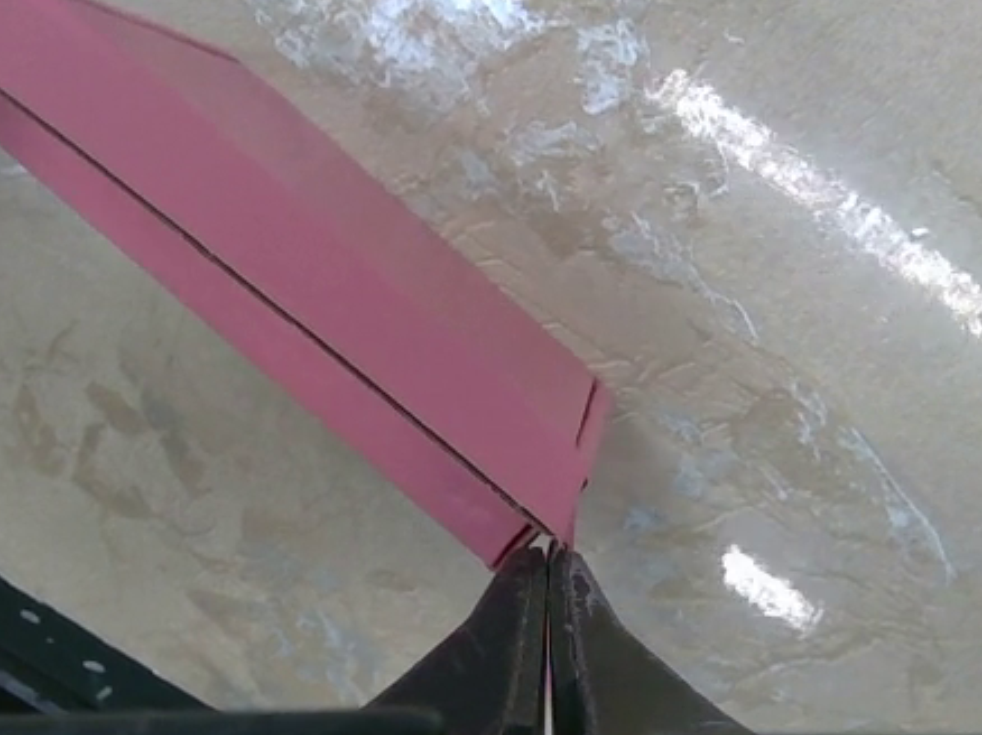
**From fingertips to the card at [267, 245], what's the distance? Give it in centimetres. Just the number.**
7

